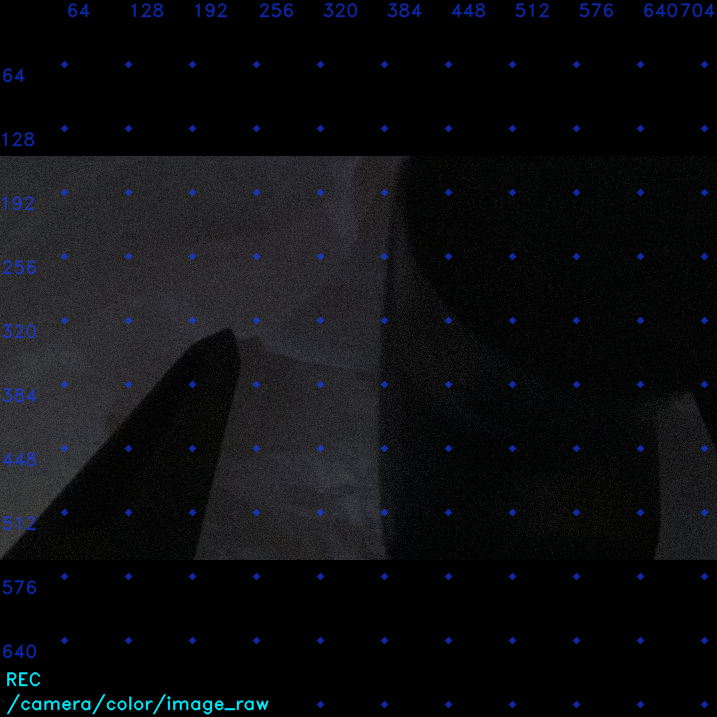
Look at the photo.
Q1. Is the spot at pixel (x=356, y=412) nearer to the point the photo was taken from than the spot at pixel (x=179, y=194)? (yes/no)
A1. no

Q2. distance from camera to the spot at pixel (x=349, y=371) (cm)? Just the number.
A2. 16.7

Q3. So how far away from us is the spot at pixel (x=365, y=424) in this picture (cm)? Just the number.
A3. 16.3

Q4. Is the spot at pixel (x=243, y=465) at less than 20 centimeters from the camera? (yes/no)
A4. yes

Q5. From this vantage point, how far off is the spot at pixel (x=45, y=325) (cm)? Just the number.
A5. 13.8

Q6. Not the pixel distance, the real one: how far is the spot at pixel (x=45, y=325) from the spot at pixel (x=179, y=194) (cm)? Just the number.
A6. 4.3

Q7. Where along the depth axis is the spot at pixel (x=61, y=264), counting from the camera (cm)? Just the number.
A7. 13.4

